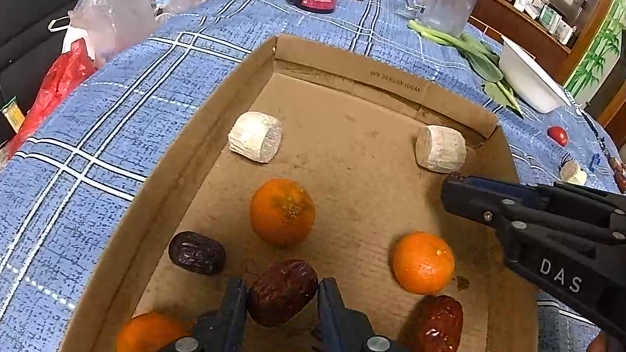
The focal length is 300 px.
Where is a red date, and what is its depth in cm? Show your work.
Position in the image: (282, 292)
Edges: (265, 271), (298, 313)
Span in the image = √((298 − 265)² + (313 − 271)²) = 53 px
Real span ≈ 2.1 cm
Distance = focal length × real span ÷ span in the image = 300 × 2.1 ÷ 53 = 11.9 cm
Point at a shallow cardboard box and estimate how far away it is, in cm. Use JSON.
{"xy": [333, 75], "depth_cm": 22.5}
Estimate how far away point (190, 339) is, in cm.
7.6
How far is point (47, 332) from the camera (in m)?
0.105
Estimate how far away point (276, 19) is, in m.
0.293
